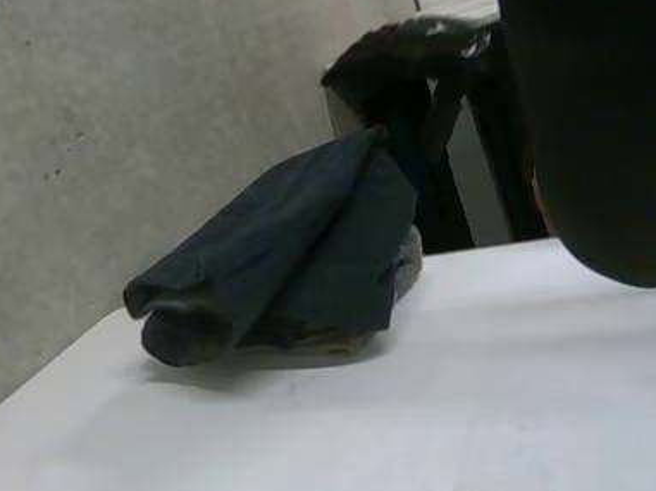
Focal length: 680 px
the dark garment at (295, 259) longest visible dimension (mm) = 265
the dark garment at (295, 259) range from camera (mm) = 549
